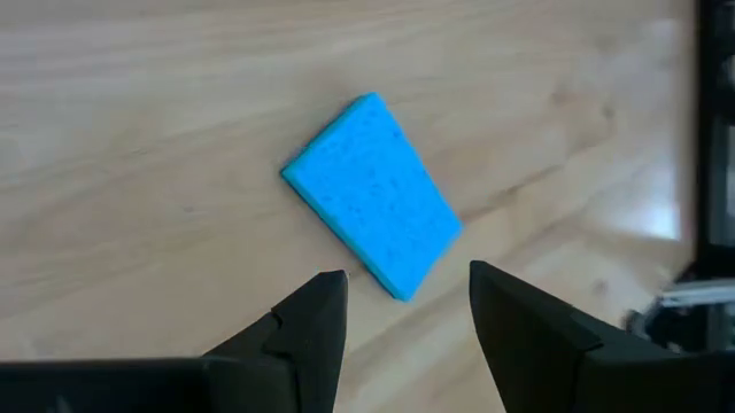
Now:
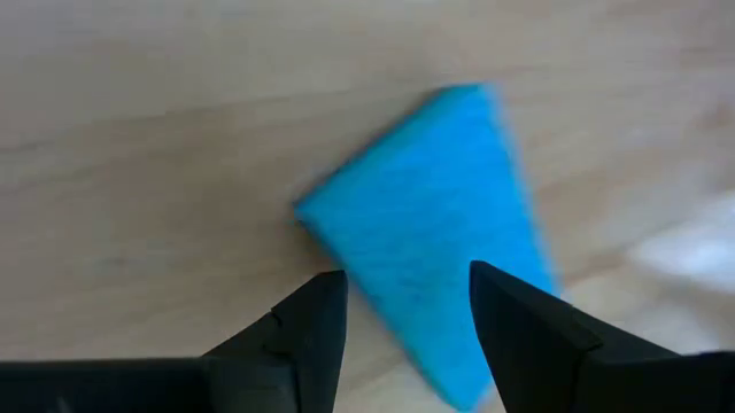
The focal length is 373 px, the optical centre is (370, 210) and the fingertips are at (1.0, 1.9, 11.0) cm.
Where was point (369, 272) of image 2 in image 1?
[335, 212]
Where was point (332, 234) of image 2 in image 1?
[307, 188]
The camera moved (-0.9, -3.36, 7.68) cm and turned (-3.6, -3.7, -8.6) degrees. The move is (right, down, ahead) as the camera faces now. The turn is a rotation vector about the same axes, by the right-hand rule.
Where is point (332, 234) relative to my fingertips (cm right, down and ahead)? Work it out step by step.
Same point in image 1: (307, 188)
Lens distortion: small
Without the rotation = (307, 188) rotated by (3.6, 3.7, 8.6) degrees = (337, 157)
Shift in y = 157 - 234 = -77 px
Pixels from centre = 157 - 210 = -53 px
Depth = (focal length * move down - pixels from centre * move ahead) / shift = (373 * (-3.36) - (-53) * 7.68) / (-77) = (-1253.28 - (-407.04)) / (-77) = -846.24 / (-77) = 11.0 cm
Right of the camera = (x - centre x) * depth / focal length = (332 - 370) * 11.0 / 373 = -1.1 cm
Down from the camera = (y - centre y) * depth / focal length = (234 - 210) * 11.0 / 373 = 0.7 cm
From the fingertips = (right, down, depth) - fingertips = (-1.1, 0.7, 11.0) - (1.0, 1.9, 11.0) = (-2.1, -1.2, 0.0) cm
Would the fingertips close on that exact spot? maybe
